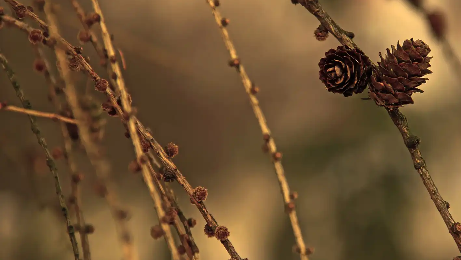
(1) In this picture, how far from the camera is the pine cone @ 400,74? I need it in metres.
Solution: about 0.296 m
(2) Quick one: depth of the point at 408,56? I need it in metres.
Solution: about 0.301 m
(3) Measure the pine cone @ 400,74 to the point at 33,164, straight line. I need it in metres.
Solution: about 0.169 m
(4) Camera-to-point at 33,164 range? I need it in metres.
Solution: about 0.339 m
